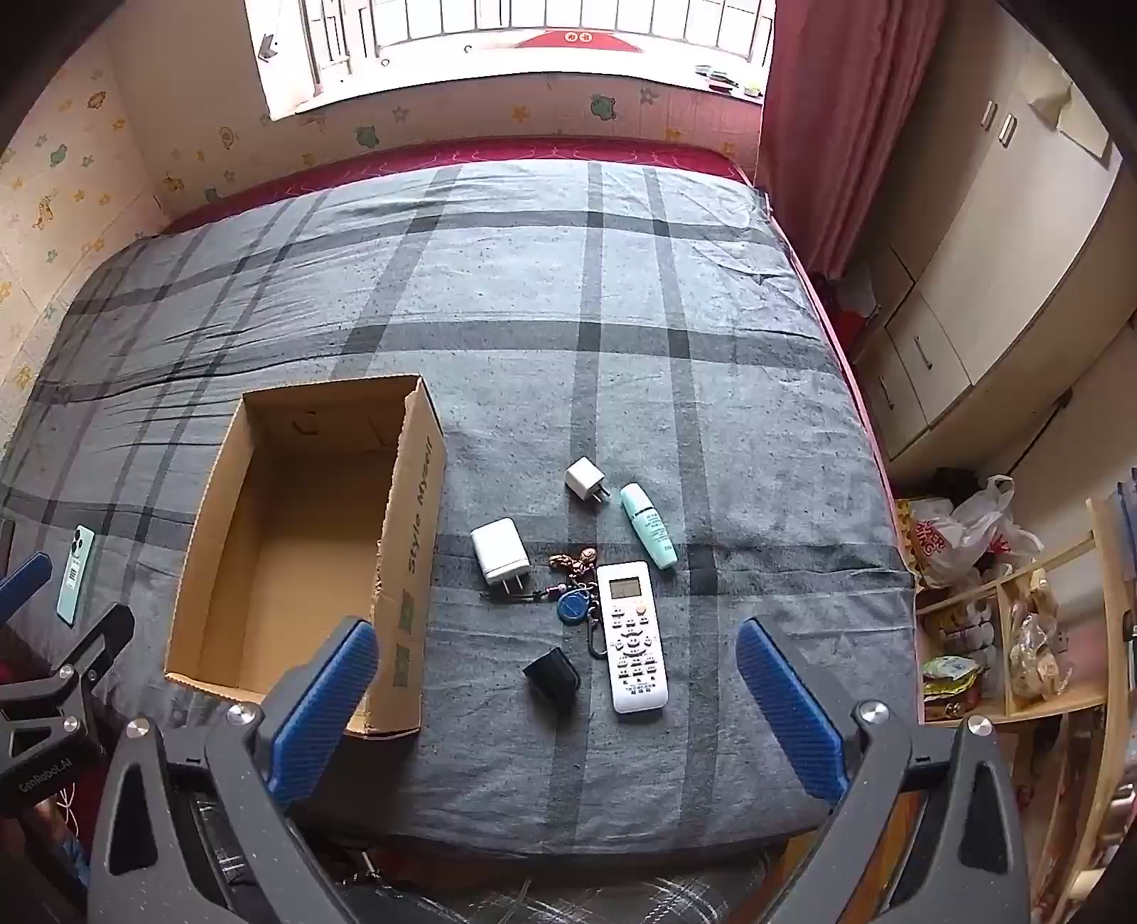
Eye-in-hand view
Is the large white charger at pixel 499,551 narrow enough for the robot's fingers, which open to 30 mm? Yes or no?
No.
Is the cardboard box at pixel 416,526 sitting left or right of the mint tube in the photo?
Left.
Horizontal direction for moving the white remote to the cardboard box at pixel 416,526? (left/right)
Left.
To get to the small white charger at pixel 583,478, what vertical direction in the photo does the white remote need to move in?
Up.
